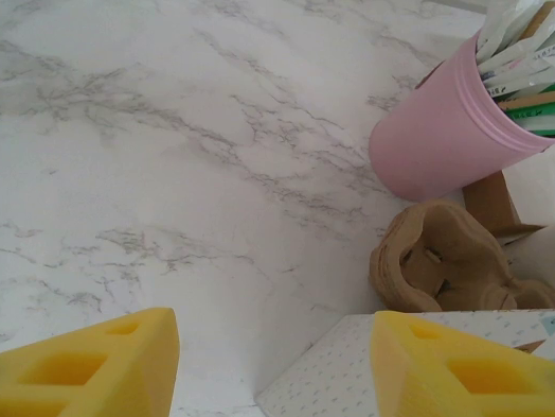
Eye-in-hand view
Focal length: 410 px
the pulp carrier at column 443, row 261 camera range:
15.3 inches
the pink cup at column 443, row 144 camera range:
13.8 inches
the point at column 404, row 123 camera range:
15.3 inches
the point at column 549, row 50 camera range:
9.5 inches
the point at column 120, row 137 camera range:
14.4 inches
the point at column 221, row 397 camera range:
13.0 inches
